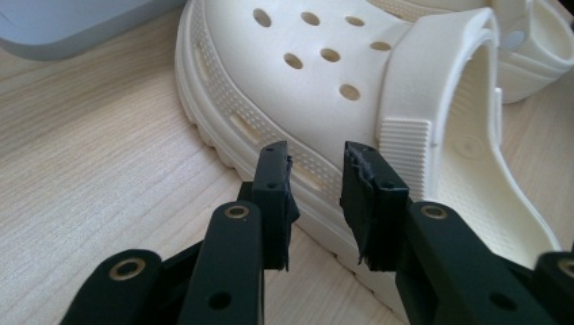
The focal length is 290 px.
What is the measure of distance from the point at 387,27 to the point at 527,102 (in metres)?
0.252

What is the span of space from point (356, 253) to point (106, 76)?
0.531 feet

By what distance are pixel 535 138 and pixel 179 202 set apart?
12.54 inches

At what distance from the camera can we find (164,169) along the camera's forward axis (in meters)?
0.153

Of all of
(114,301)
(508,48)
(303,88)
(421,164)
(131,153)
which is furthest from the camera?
(508,48)

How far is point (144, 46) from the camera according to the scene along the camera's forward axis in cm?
17.2

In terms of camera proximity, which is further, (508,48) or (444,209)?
(508,48)

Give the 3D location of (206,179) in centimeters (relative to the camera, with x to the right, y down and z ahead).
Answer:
(-4.4, 0.9, 15.9)

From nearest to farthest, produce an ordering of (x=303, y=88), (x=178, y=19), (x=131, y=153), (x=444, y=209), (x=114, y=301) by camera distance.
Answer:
1. (x=114, y=301)
2. (x=444, y=209)
3. (x=303, y=88)
4. (x=131, y=153)
5. (x=178, y=19)

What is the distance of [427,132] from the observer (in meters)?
0.098

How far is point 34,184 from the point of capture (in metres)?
0.132

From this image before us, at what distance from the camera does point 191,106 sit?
0.154m

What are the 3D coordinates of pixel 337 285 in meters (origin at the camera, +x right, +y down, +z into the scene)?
(0.028, 0.069, 0.165)

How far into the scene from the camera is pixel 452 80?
0.098m

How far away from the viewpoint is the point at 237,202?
7.5cm

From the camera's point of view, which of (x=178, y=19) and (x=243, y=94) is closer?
(x=243, y=94)

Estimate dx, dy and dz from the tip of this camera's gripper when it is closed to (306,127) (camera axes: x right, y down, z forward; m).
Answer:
(-0.002, -0.016, 0.011)

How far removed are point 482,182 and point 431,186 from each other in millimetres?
85

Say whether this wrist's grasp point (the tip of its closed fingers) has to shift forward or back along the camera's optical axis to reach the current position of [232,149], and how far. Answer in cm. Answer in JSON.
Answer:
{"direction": "forward", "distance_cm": 3.8}

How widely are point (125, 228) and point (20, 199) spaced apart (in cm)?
4.4

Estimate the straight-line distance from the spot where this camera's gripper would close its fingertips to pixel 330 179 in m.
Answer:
0.020

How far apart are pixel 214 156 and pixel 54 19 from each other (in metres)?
0.106

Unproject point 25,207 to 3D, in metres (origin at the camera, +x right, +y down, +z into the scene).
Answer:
(-0.115, 0.020, 0.128)

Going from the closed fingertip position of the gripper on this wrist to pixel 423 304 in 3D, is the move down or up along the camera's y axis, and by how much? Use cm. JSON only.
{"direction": "down", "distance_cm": 3.0}

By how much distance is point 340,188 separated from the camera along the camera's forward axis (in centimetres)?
12.8

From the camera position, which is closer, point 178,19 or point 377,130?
point 377,130

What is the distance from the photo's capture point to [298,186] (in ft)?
0.458
